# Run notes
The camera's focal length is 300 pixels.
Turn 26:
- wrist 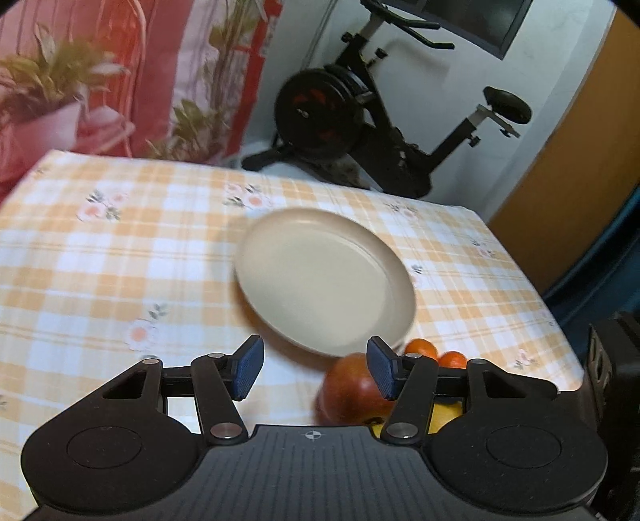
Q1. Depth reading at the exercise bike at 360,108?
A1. around 113.5 cm

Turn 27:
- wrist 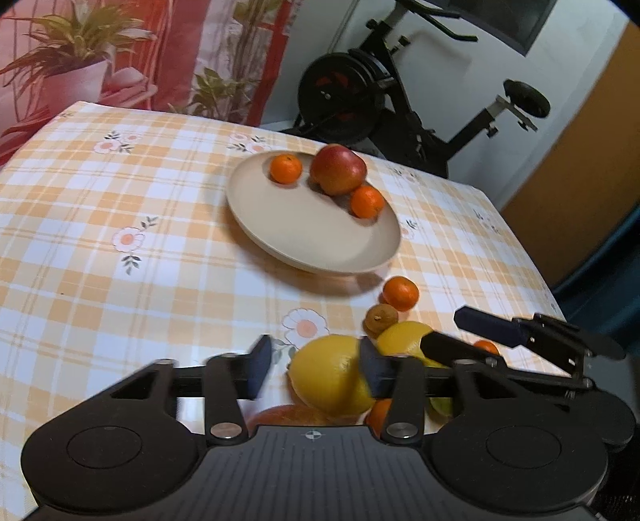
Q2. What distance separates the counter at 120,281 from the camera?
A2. around 20.7 cm

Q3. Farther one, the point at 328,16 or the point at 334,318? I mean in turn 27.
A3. the point at 328,16

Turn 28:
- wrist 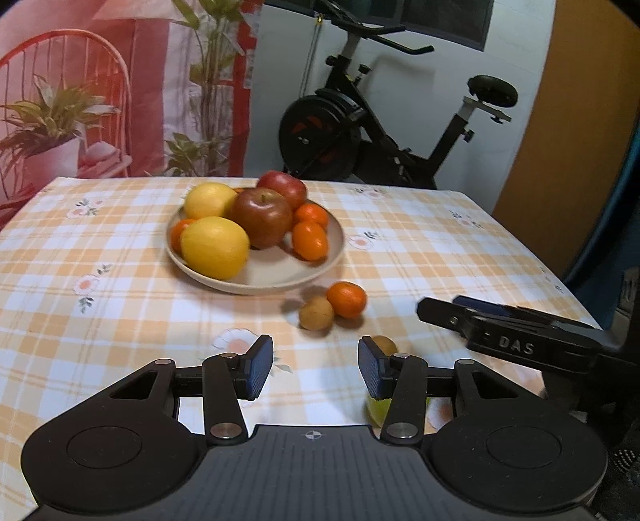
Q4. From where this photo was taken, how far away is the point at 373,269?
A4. around 33.3 cm

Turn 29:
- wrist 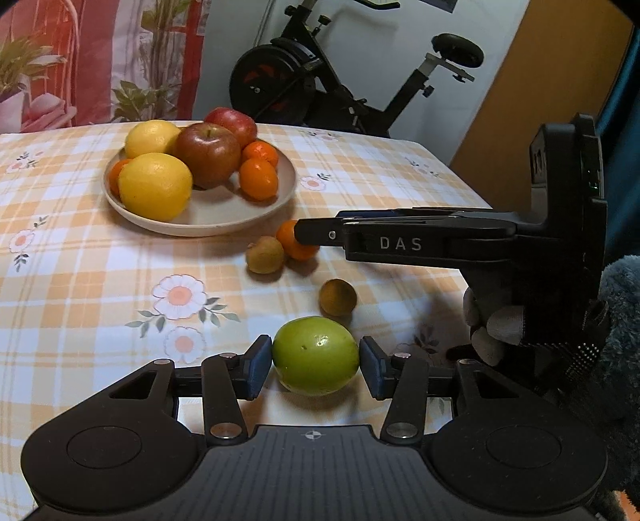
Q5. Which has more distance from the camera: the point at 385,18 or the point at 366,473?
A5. the point at 385,18

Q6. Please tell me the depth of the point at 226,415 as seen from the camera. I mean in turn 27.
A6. around 6.8 cm

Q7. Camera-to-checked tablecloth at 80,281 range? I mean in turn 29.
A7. around 17.4 cm

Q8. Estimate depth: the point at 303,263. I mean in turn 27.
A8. around 24.9 cm

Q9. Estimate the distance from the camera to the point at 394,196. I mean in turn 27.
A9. around 43.2 cm

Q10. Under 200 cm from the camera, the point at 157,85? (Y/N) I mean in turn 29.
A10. Y

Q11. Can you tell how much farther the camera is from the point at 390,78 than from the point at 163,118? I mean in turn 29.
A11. around 39.2 cm

